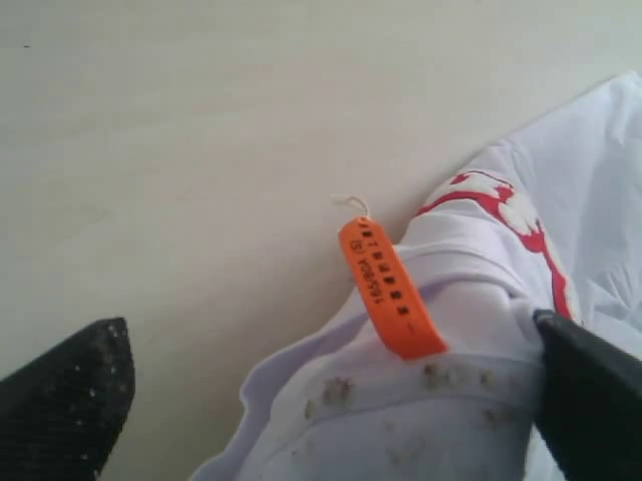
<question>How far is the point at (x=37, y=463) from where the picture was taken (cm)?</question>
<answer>The z-distance from the camera to the point at (x=37, y=463) is 8.3 cm.</answer>
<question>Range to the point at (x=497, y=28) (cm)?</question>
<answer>The distance between the lens and the point at (x=497, y=28) is 50.8 cm.</answer>
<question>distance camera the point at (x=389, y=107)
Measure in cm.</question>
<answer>By my estimate, the point at (x=389, y=107) is 37.9 cm from the camera.</answer>
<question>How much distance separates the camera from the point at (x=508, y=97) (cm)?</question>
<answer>Relative to the camera, the point at (x=508, y=97) sits at a depth of 45.9 cm.</answer>
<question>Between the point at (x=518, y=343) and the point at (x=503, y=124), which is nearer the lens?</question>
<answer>Between the point at (x=503, y=124) and the point at (x=518, y=343), the lens is nearest to the point at (x=518, y=343).</answer>
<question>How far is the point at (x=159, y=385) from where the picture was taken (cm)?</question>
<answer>Along the camera's viewing axis, the point at (x=159, y=385) is 22.3 cm out.</answer>
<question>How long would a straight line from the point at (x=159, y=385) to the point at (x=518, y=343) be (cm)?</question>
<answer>The distance separating the point at (x=159, y=385) and the point at (x=518, y=343) is roughly 17.0 cm.</answer>
